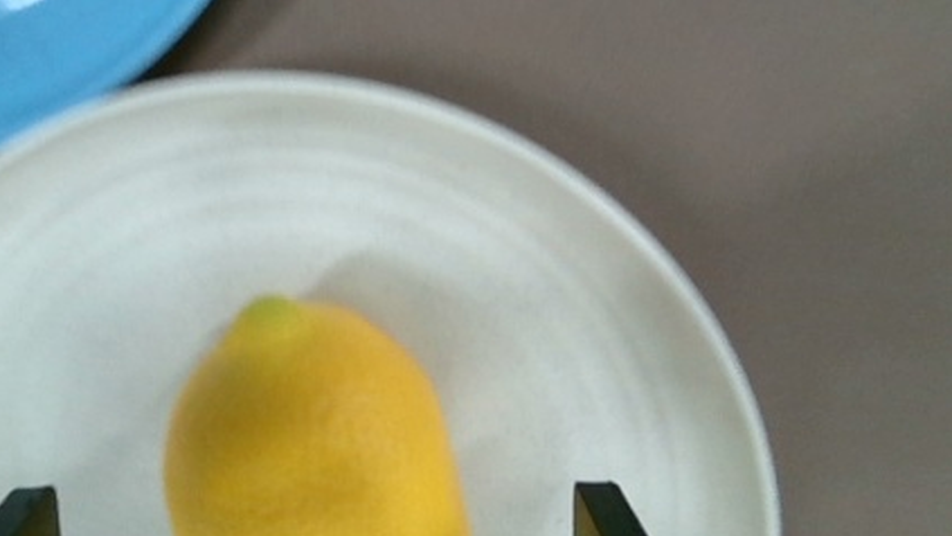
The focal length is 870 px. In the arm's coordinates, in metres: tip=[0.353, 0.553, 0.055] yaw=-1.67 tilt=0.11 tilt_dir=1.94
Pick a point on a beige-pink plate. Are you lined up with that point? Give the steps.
Beige-pink plate: pixel (595, 291)
Where the gripper would land: (317, 498)
Gap right in the picture ≈ 0.055 m
Gap up in the picture ≈ 0.032 m
Picture right, in the arm's axes = (cos(yaw), sin(yaw)) = (cos(-1.67), sin(-1.67)) = (-0.099, -0.995)
Picture up, in the arm's axes = (-sin(yaw), cos(yaw)) = (0.995, -0.099)
Move = gap right · picture right + gap up · picture up = 0.055 · (-0.099, -0.995) + 0.032 · (0.995, -0.099) = (0.026, -0.058) m
Goal = tip + move = (0.353, 0.553) + (0.026, -0.058) = (0.379, 0.495) m
Distance to move = √(0.026² + (-0.058)²) = 0.064 m
Lined up (within 0.02 m)? 0.064 ≥ 0.02, so no
